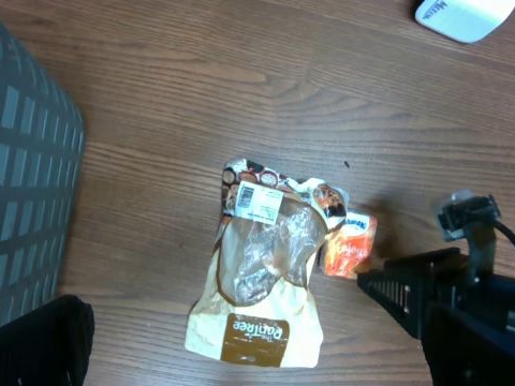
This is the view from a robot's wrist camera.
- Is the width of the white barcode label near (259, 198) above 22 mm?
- yes
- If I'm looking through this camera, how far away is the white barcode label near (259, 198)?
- The distance between the lens and the white barcode label near (259, 198) is 379 mm.
